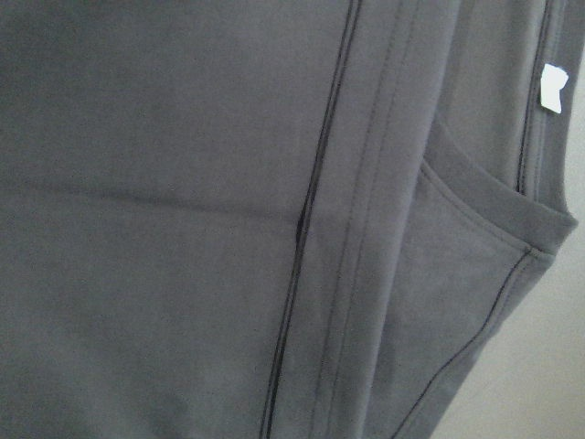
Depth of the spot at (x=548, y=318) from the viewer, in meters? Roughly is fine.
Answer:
0.19 m
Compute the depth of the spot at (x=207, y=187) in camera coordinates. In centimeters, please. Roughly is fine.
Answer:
15 cm
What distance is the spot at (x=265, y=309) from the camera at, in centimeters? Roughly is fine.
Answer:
16 cm
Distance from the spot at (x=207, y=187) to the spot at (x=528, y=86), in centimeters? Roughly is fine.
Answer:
14 cm
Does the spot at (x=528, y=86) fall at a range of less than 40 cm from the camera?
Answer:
Yes
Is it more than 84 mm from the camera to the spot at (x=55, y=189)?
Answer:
Yes
